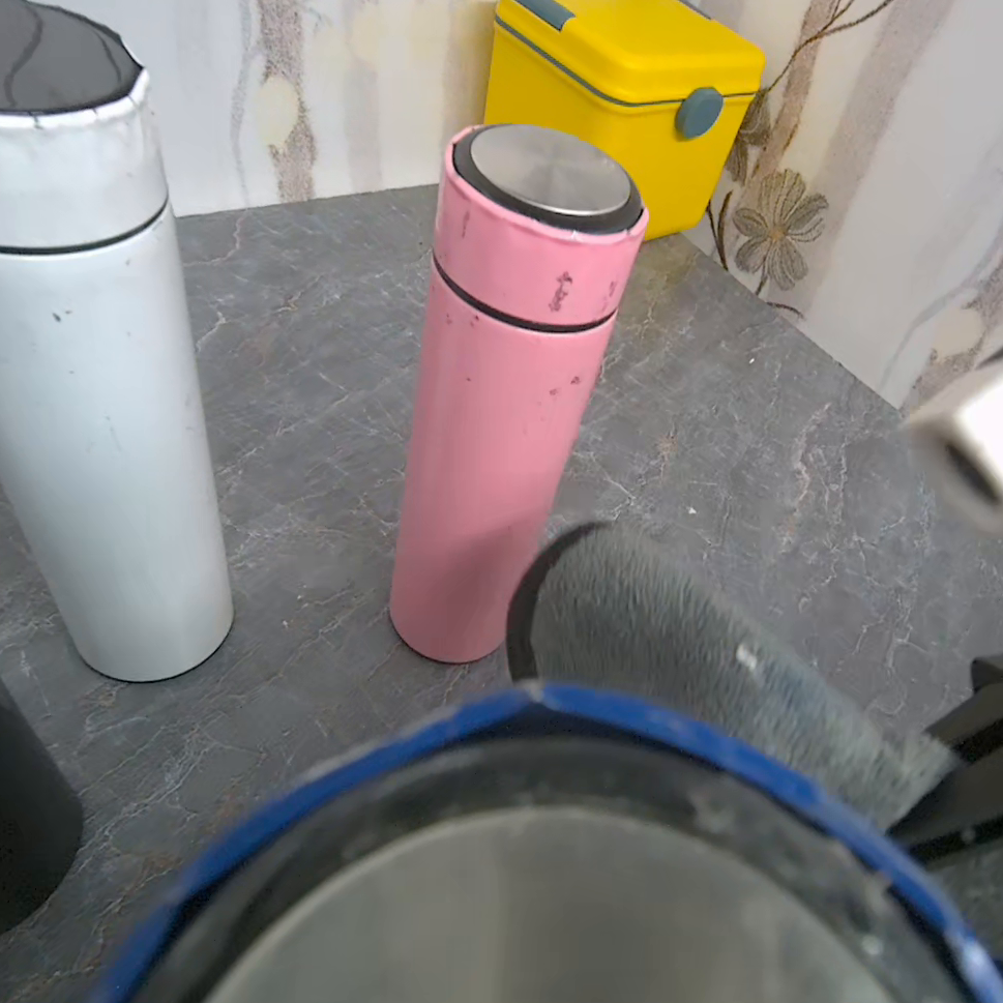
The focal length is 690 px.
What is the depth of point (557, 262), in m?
0.196
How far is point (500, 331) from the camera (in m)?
0.212
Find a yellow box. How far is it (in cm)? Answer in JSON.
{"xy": [618, 64], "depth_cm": 51.8}
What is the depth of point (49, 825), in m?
0.232
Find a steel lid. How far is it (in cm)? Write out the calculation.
Position in the image: (541, 172)
Endpoints: (459, 143), (642, 209)
Span in the image = sqrt((642 - 459)^2 + (209 - 143)^2) = 195 px
Actual span ≈ 5.7 cm
Depth = focal length * actual span / span in the image = 690 * 5.7 / 195 = 20.2 cm
